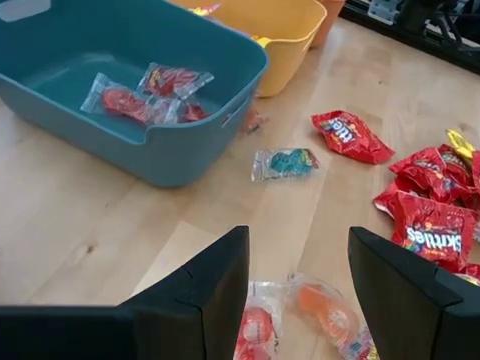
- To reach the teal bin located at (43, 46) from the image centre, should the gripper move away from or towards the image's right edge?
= away from
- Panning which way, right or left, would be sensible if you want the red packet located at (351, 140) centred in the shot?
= right
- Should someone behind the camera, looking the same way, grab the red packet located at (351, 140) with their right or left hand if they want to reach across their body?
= left
